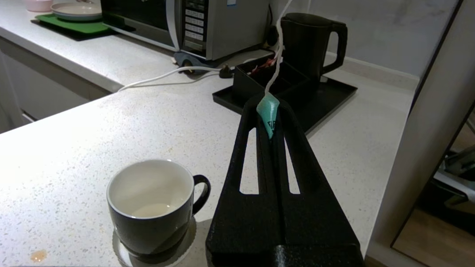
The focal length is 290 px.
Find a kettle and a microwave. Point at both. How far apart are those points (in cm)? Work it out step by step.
Kettle: at (307, 28), depth ≈ 70.5 cm
Microwave: at (183, 2), depth ≈ 79.7 cm
Offset in the image plane ≈ 33.7 cm
Depth offset = 79.7 - 70.5 = 9.2 cm
Total distance = √(offset in the image plane² + depth offset²) = √(33.7² + 9.2²) = 34.9 cm
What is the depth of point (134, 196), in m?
0.336
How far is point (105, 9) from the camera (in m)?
0.995
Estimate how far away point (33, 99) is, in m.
1.134
